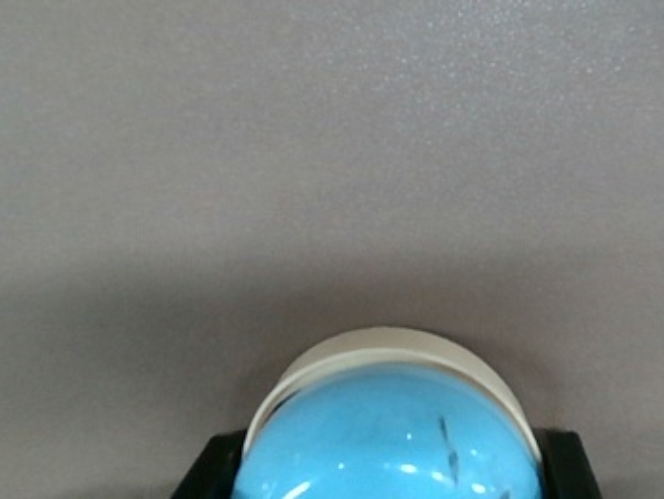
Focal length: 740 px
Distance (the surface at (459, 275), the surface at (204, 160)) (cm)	5.7
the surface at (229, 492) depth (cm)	14.6
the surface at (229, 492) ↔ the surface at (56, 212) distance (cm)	6.6
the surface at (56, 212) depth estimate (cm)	15.9
